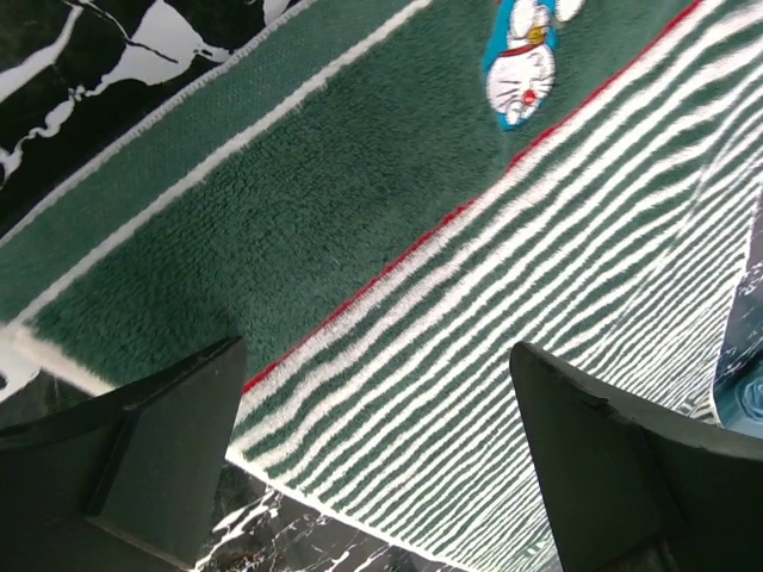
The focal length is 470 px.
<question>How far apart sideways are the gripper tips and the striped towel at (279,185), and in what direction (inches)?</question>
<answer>1.1 inches left.</answer>
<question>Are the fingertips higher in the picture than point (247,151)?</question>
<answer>No.</answer>
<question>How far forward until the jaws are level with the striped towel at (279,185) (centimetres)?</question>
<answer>3.0 centimetres.</answer>
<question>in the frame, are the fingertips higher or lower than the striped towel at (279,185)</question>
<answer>Lower.</answer>
